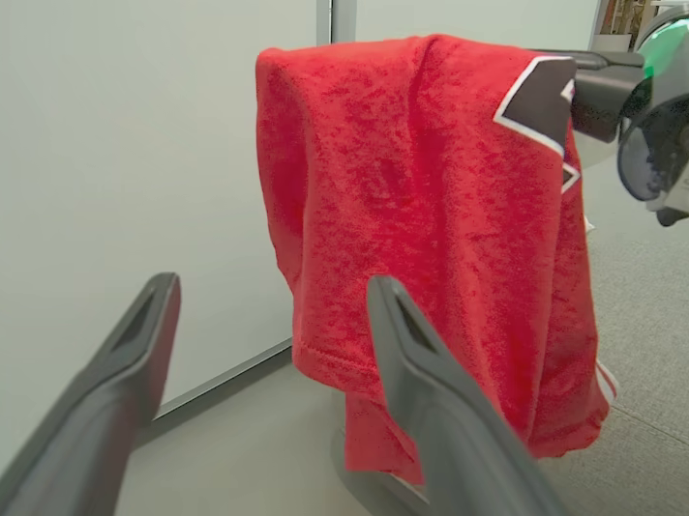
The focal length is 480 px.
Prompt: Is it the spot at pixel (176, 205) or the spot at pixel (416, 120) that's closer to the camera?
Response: spot at pixel (416, 120)

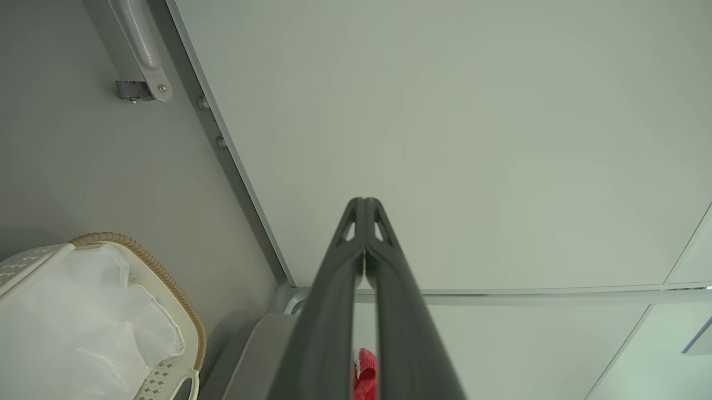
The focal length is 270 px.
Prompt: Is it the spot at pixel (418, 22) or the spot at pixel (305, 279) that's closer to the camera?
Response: spot at pixel (418, 22)

